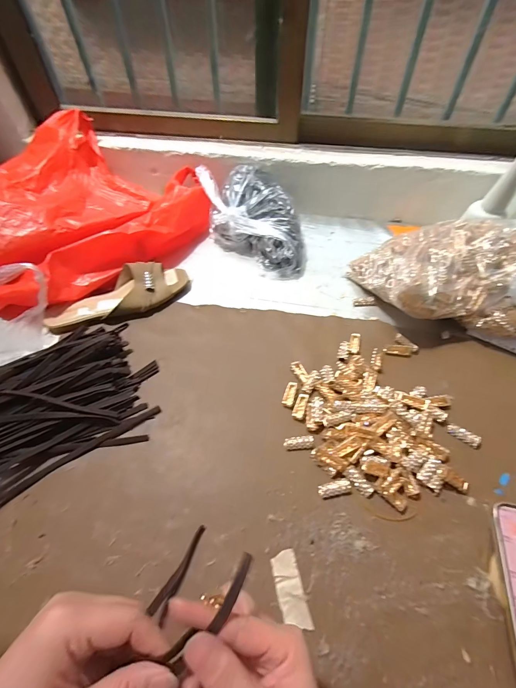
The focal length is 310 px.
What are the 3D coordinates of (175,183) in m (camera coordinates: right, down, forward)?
(-0.170, -0.332, 0.637)

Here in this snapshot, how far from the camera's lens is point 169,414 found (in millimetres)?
417

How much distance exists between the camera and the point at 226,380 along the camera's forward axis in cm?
45.4

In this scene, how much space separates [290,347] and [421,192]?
0.466m

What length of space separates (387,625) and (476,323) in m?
0.408

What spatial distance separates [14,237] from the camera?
1.677 feet

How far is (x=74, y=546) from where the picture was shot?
32.3cm

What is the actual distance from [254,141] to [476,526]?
77.4 centimetres

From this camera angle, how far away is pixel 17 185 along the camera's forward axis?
1.835ft

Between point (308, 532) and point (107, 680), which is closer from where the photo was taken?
point (107, 680)

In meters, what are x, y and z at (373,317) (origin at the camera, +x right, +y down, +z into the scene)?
(0.197, -0.046, 0.525)

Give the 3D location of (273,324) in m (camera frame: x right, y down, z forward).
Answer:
(0.026, -0.032, 0.519)

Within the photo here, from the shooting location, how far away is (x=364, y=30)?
2.009ft

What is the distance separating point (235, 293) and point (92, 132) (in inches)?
20.62

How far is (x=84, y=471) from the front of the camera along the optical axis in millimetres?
371

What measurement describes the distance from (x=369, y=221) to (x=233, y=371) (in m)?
0.506

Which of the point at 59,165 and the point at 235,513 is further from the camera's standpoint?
the point at 59,165

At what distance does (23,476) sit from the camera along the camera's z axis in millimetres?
363

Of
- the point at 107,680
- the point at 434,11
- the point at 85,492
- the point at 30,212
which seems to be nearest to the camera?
the point at 107,680

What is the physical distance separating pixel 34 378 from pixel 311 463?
36.4cm

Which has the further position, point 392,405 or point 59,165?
point 59,165

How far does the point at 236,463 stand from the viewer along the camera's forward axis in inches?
15.09

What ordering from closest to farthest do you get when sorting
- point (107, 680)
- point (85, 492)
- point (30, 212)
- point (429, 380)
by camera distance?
point (107, 680) < point (85, 492) < point (429, 380) < point (30, 212)
